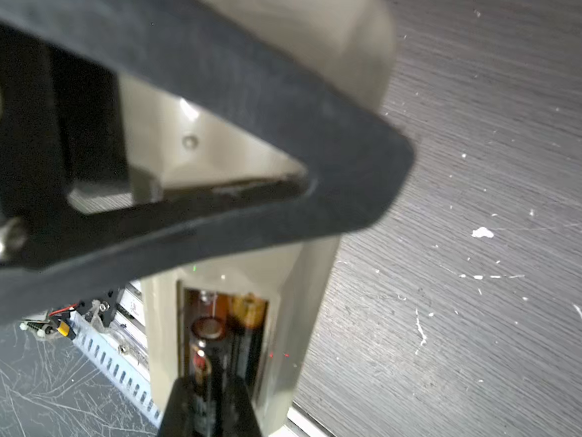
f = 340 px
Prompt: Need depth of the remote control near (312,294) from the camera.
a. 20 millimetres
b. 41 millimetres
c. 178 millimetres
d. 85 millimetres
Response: d

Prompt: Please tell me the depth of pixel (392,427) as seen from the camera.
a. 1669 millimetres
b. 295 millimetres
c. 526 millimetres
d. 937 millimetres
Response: b

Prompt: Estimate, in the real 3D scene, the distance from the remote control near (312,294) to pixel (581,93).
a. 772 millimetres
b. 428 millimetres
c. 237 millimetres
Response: c

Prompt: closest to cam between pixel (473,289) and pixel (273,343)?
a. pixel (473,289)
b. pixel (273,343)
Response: b

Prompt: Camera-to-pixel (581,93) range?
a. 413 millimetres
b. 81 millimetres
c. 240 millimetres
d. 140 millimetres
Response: c

